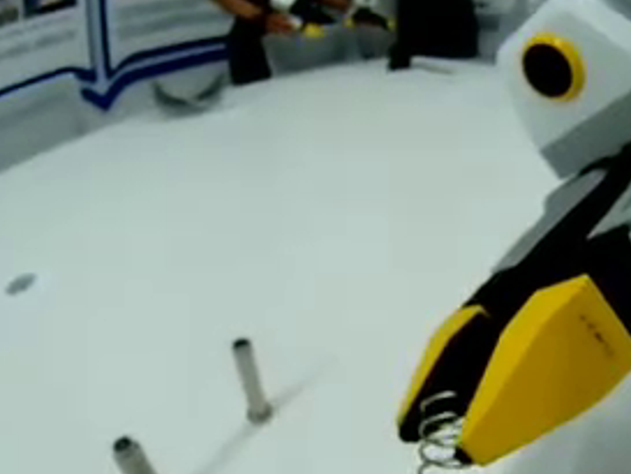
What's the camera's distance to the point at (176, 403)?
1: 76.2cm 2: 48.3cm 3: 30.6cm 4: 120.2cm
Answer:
3: 30.6cm
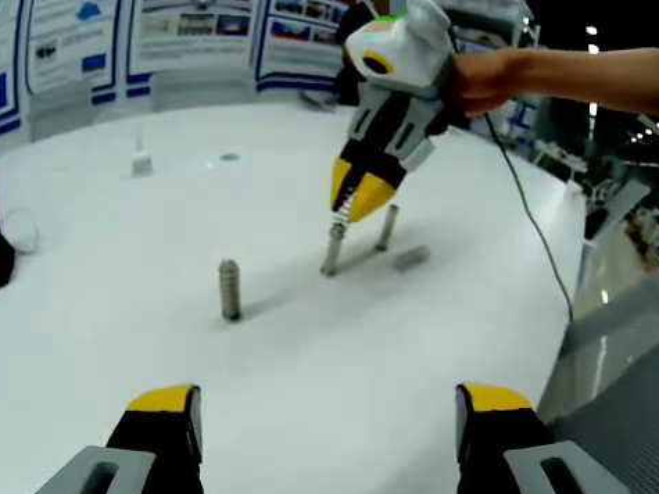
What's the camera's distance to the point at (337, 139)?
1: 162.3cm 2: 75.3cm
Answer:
2: 75.3cm
